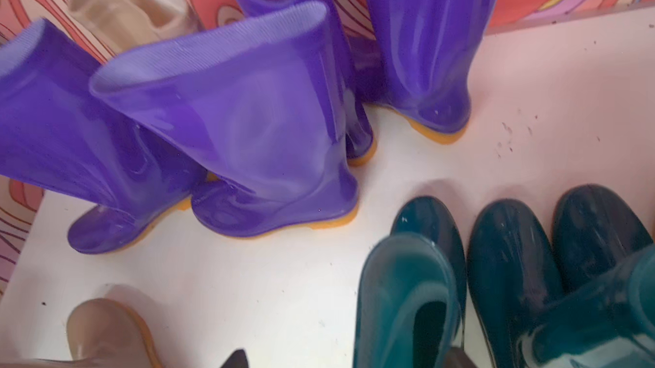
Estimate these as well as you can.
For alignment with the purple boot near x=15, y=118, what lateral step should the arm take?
12.5 inches to the left to line up with the purple boot near x=15, y=118.
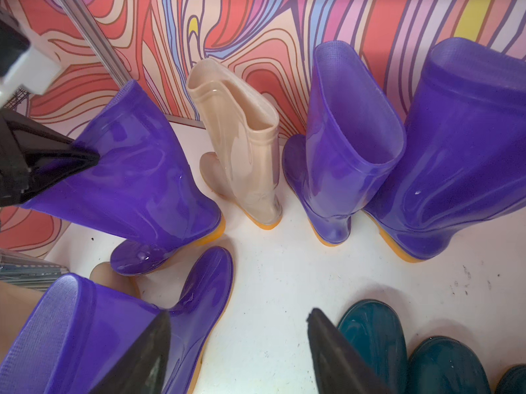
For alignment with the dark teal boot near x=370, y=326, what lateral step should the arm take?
6.9 inches to the right to line up with the dark teal boot near x=370, y=326.
